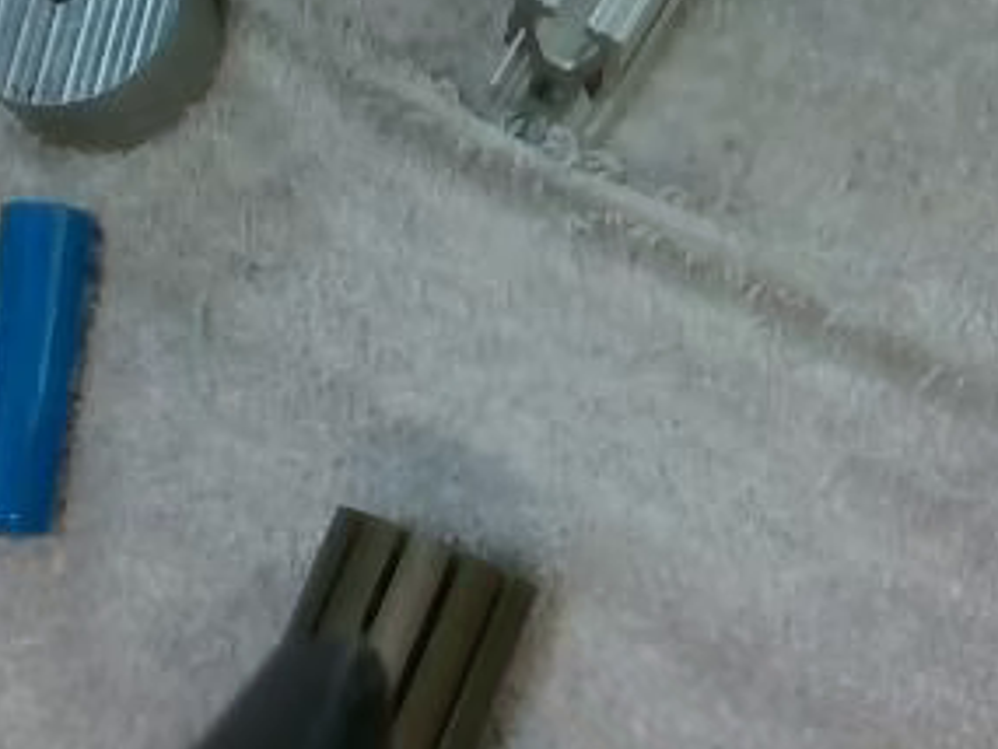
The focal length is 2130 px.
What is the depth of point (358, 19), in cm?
44.1
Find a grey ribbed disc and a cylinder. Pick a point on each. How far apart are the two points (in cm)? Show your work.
Grey ribbed disc: pixel (75, 8), depth: about 41.8 cm
Cylinder: pixel (47, 243), depth: about 41.8 cm
Offset across the image: about 4.6 cm
Depth offset = 41.8 - 41.8 = 0.0 cm
Straight-line distance = sqrt(offset across the image^2 + depth offset^2) = sqrt(4.6^2 + 0.0^2) = 4.6 cm
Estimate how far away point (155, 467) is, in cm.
41.7
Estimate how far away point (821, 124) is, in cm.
42.4
